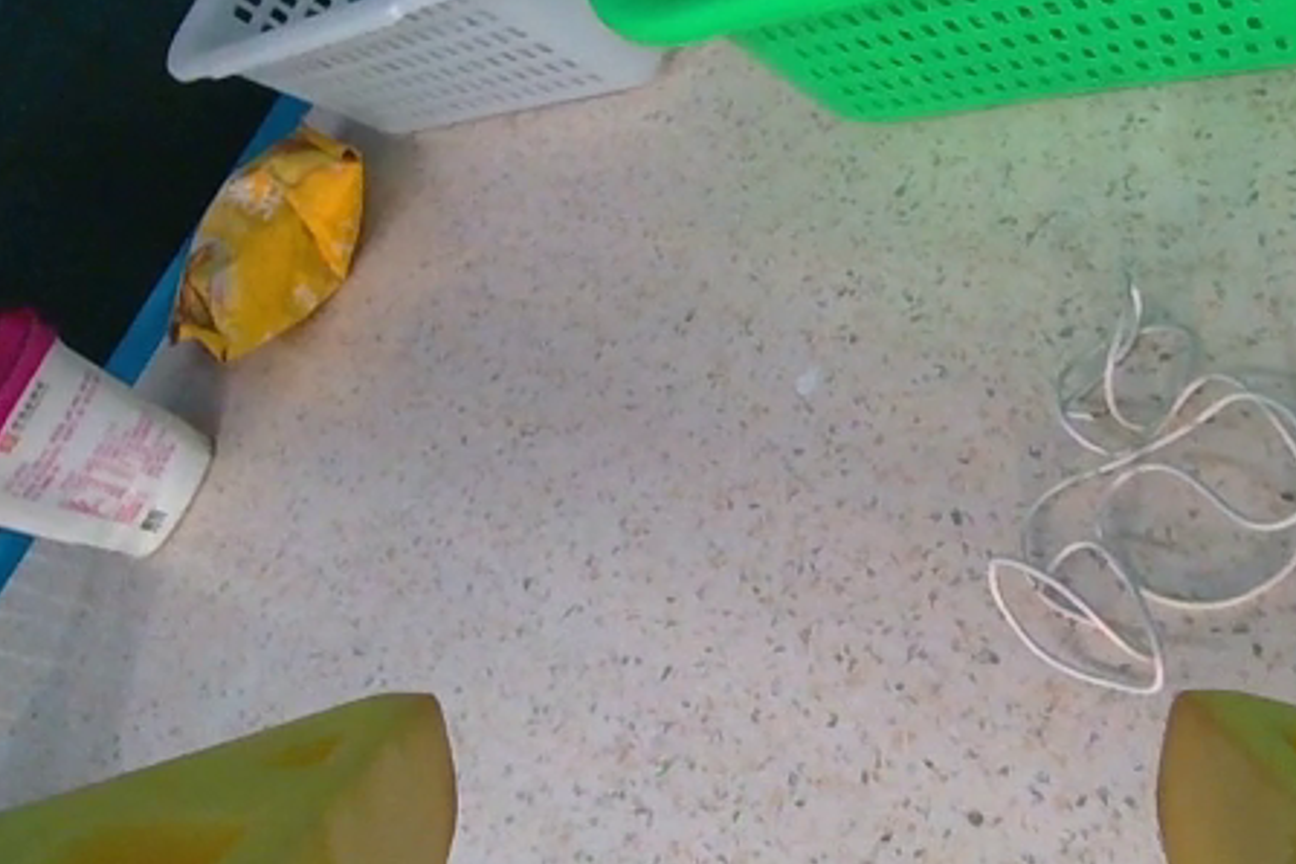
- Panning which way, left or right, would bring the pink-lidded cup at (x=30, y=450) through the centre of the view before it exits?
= left
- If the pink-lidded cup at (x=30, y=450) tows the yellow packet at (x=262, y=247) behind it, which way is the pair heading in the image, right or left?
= left
